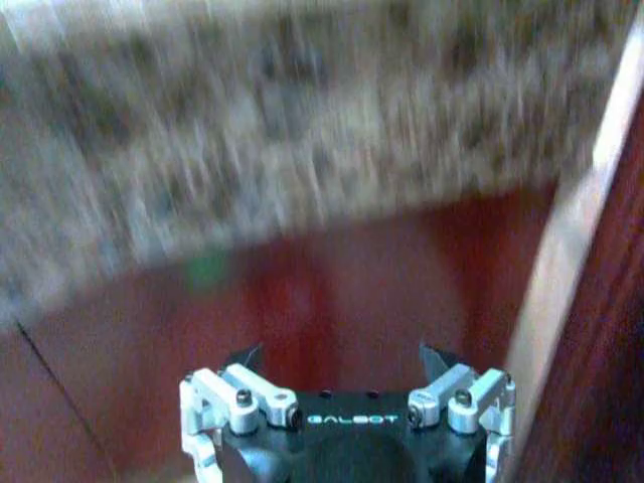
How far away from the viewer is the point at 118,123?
320 mm

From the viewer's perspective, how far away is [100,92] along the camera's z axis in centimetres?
30.3

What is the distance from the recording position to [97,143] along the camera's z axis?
0.322m

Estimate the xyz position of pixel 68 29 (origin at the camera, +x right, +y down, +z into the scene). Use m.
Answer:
(-0.218, -0.139, 0.279)

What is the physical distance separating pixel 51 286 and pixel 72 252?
0.121 feet

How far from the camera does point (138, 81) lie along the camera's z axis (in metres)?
0.309

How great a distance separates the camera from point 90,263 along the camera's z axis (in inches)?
14.03

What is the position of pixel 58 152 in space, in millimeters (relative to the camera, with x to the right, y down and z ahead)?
(-258, -69, 316)

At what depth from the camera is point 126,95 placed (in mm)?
311

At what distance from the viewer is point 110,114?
315mm

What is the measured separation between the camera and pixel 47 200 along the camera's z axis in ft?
1.075

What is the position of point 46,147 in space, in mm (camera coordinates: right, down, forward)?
(-265, -72, 312)

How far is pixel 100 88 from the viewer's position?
0.991ft
